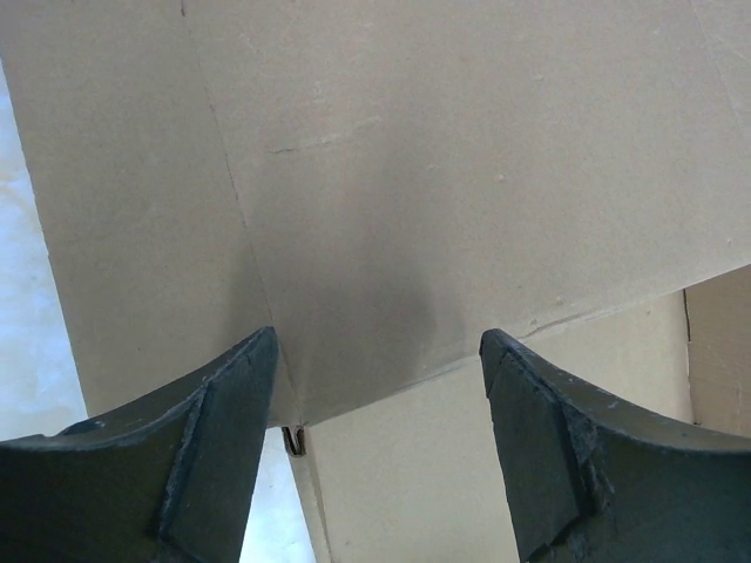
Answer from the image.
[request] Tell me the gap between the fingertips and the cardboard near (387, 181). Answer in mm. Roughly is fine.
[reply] 61 millimeters.
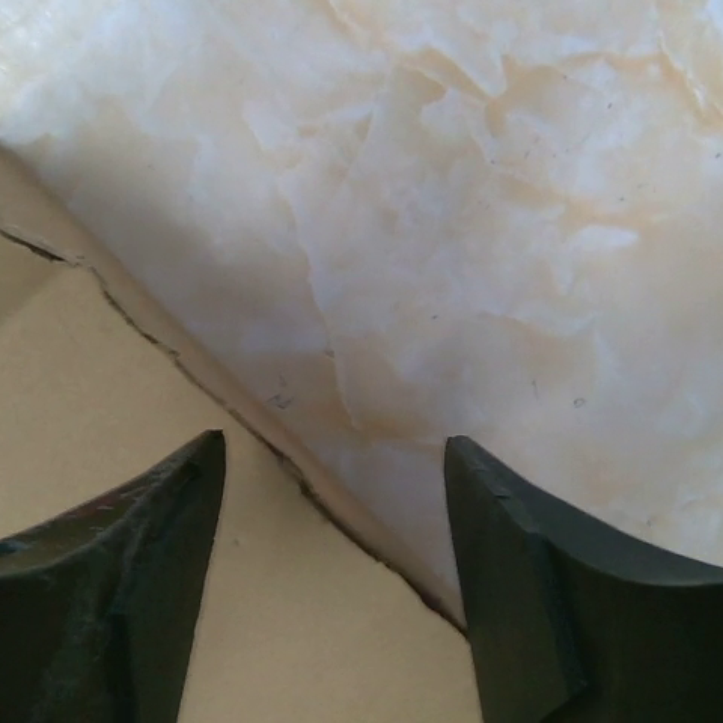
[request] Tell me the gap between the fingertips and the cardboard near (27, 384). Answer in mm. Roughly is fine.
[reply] 88 millimeters.
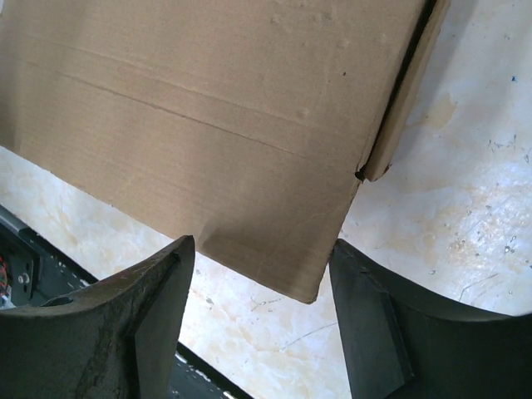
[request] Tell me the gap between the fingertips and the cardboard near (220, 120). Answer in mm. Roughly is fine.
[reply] 60 millimeters.
